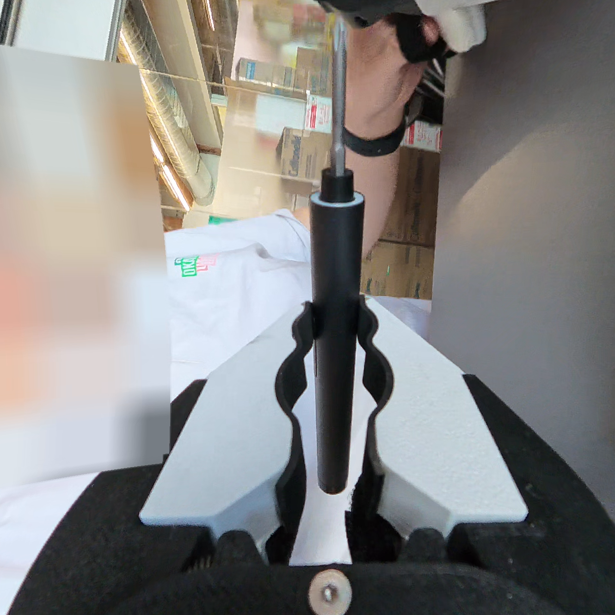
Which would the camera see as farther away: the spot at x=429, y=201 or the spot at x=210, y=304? The spot at x=429, y=201
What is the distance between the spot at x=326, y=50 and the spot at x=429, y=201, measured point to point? Around 130.6 cm
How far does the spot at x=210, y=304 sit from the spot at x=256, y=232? Around 11.9 cm
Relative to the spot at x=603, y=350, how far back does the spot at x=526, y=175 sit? Around 6.1 cm
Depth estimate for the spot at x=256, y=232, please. Around 41.1 cm
